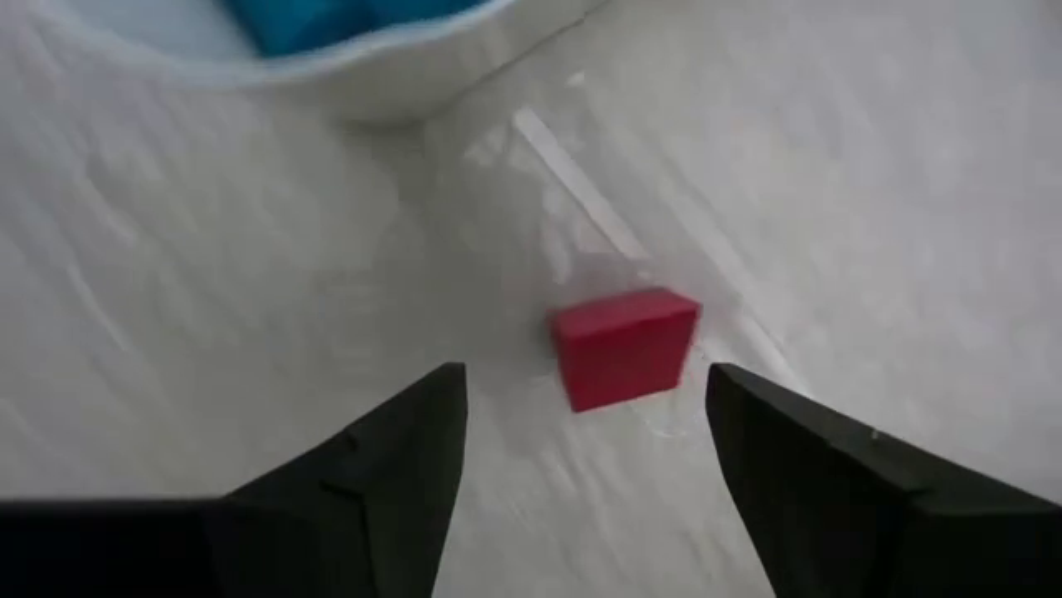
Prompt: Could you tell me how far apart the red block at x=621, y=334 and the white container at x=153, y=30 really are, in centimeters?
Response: 13.5 cm

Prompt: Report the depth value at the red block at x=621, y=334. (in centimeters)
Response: 12.9 cm

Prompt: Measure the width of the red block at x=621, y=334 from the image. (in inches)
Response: 1.3 in

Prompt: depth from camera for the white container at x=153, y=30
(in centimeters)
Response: 13.0 cm

